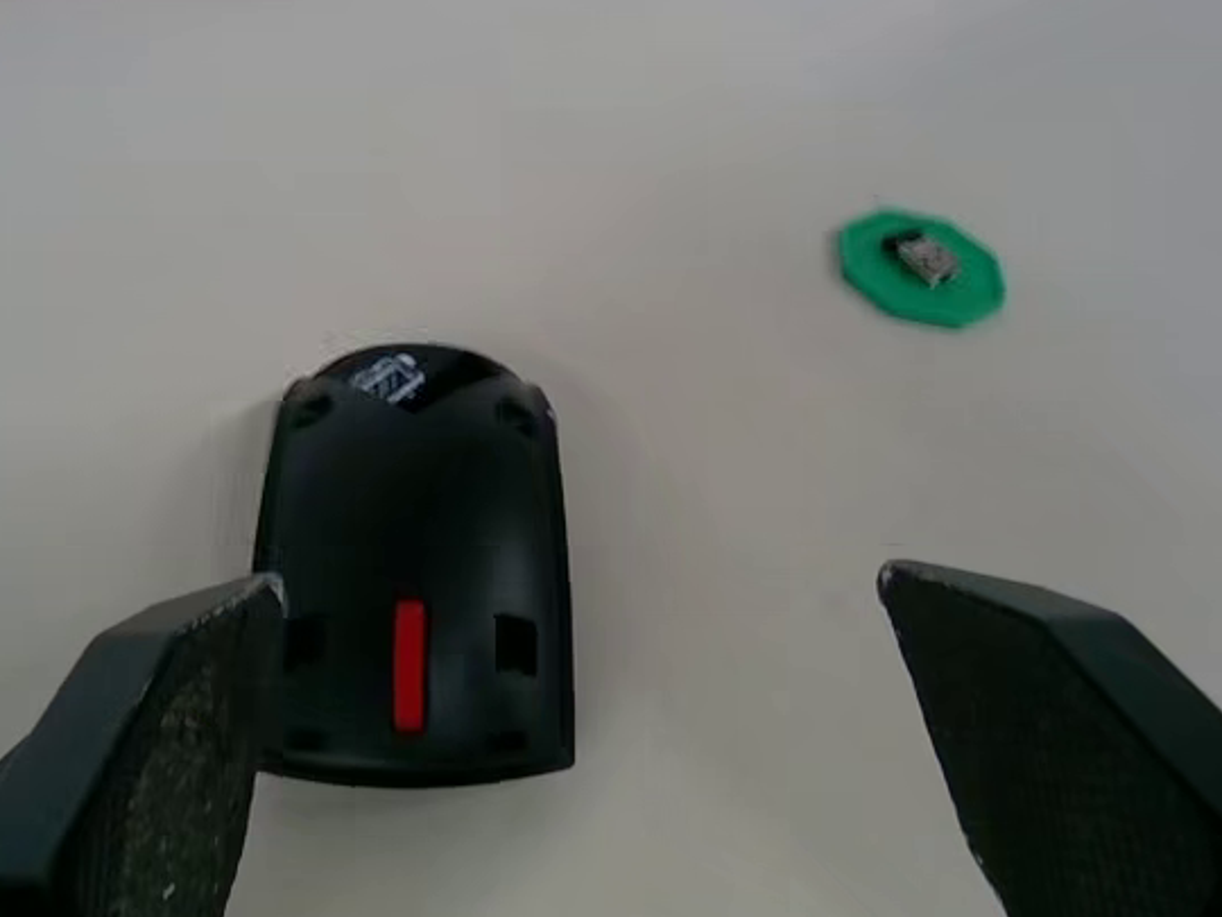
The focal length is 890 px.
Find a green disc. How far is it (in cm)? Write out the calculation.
Location: (874, 270)
Edge pixels: (841, 253), (1003, 285)
Apparent span = √((1003 − 841)² + (285 − 253)²) = 165 px
Real span ≈ 4.8 cm
Distance = focal length × real span ÷ apparent span = 890 × 4.8 ÷ 165 = 25.9 cm
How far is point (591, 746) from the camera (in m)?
0.17
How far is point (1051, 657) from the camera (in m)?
0.07
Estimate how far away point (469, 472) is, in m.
0.17
